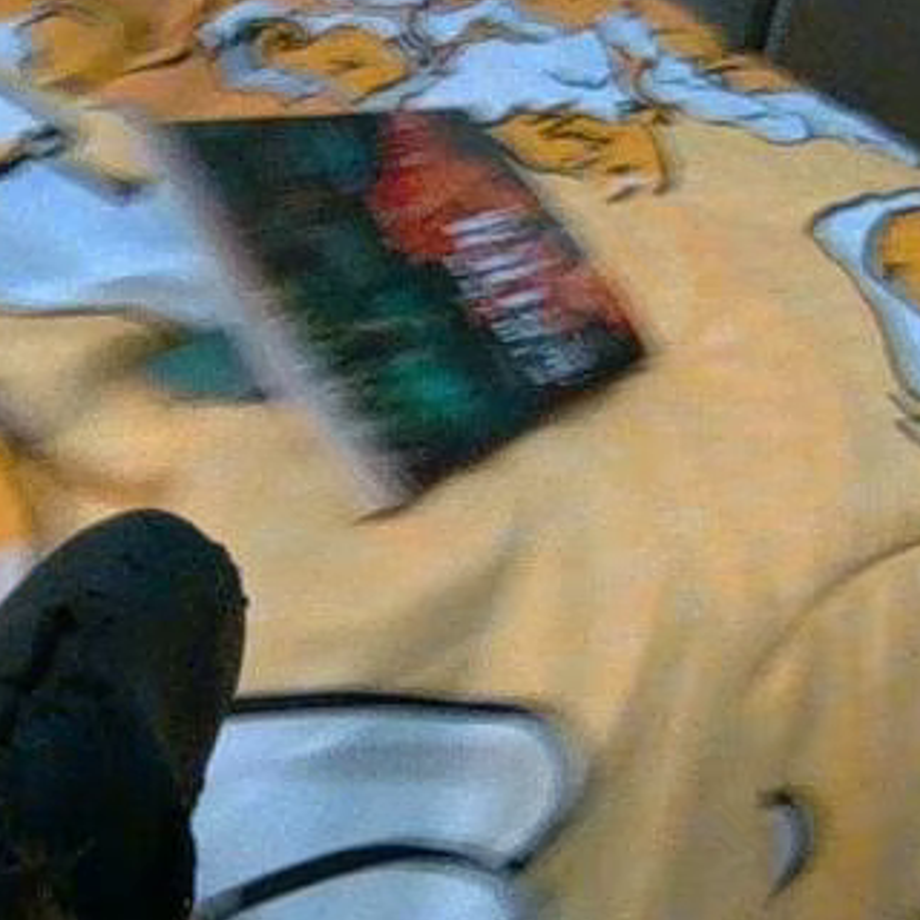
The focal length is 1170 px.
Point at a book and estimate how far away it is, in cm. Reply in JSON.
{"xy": [412, 294], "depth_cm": 39.7}
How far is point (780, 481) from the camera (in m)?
0.451
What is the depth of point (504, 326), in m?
0.427
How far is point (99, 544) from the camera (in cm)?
9.0
